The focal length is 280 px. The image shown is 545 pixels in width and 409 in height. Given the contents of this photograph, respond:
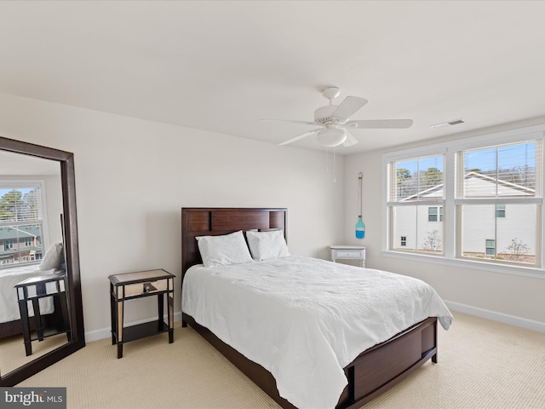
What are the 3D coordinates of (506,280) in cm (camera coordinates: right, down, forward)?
(301, 98, 360)

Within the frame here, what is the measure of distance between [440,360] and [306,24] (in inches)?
123

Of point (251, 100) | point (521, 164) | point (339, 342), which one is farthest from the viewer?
point (521, 164)

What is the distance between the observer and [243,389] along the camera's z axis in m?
2.27

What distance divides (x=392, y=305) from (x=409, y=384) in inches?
27.6

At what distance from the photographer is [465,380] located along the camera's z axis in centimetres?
238

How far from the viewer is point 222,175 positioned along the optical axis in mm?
4121

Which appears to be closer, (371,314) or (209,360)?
(371,314)

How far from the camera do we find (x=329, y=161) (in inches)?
214

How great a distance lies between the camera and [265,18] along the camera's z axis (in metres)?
1.62

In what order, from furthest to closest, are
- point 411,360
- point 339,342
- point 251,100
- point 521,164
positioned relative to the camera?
point 521,164, point 251,100, point 411,360, point 339,342

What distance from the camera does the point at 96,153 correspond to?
315 cm

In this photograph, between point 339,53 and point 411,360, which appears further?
point 411,360

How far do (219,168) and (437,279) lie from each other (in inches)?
146

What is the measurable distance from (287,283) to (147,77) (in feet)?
7.17

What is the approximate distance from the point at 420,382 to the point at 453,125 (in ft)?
9.96

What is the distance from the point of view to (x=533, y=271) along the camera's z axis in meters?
3.39

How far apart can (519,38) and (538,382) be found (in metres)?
2.69

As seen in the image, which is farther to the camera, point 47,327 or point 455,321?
point 455,321

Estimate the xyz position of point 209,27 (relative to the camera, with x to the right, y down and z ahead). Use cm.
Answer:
(-38, -108, 171)

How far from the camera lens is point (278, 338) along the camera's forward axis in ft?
6.43

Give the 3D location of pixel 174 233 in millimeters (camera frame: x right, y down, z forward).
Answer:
(-1294, 375, 3682)

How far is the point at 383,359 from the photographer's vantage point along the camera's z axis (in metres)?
2.14
